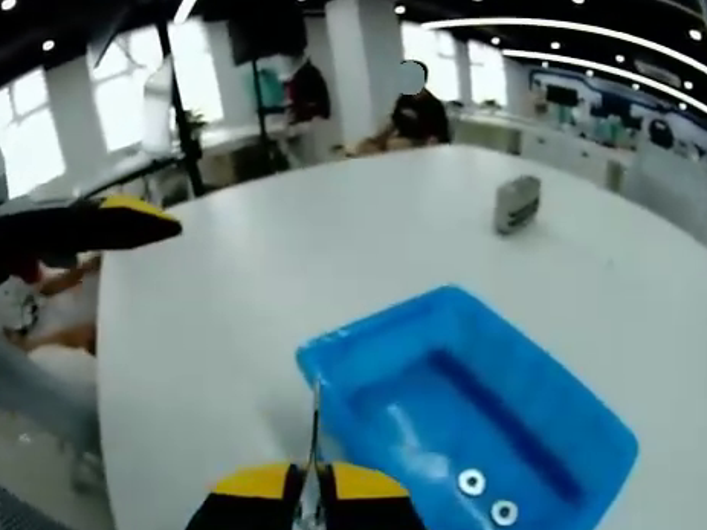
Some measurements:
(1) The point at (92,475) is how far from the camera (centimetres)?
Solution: Estimated at 14 centimetres.
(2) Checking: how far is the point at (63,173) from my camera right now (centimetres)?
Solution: 257 centimetres or so.
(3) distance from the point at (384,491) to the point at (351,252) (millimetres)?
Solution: Roughly 321 millimetres in a straight line.
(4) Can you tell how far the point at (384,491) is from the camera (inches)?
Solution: The camera is 3 inches from the point at (384,491).
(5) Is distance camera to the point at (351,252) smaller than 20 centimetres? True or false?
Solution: False.
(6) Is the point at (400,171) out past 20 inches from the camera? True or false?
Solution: True.
